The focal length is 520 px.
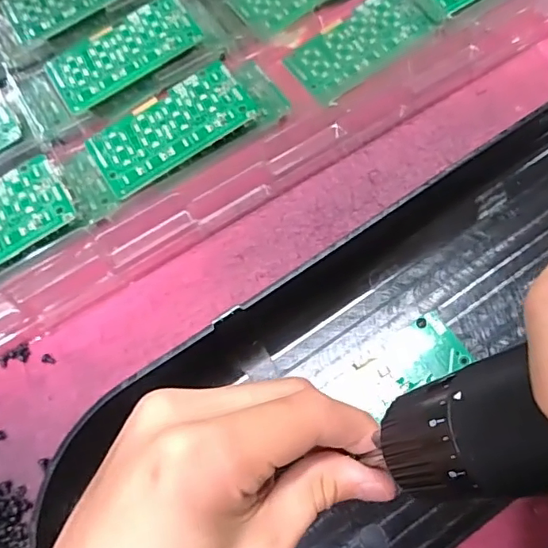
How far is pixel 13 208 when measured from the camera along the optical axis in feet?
0.992

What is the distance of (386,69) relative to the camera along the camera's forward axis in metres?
0.333

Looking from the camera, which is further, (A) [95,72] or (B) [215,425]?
(A) [95,72]

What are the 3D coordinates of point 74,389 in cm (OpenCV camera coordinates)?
(-10.4, 6.1, 28.0)

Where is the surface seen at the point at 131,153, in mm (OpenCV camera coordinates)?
(-81, -69, 314)

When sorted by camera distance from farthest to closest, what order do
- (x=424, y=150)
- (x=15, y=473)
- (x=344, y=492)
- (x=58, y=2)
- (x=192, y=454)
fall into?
(x=58, y=2) → (x=424, y=150) → (x=15, y=473) → (x=344, y=492) → (x=192, y=454)

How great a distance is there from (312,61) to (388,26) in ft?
0.180

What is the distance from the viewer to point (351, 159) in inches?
12.63

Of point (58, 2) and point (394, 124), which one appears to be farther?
point (58, 2)

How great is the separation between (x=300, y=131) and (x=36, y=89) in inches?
6.53

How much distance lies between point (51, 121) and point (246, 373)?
0.196m

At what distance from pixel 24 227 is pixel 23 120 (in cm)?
7.6

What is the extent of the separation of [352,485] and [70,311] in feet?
0.632

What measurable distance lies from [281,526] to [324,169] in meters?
0.213

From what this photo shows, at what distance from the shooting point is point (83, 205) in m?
0.303

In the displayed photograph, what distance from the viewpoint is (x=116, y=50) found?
1.137 feet

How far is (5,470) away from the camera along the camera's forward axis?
10.58 inches

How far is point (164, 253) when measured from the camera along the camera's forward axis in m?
0.305

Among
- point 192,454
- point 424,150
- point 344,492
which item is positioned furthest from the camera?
point 424,150

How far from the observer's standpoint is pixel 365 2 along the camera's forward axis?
0.354 metres

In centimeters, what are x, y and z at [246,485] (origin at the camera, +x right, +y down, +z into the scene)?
(-0.8, 5.9, 14.5)

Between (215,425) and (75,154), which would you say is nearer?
(215,425)

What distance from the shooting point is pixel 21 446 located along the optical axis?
271 mm
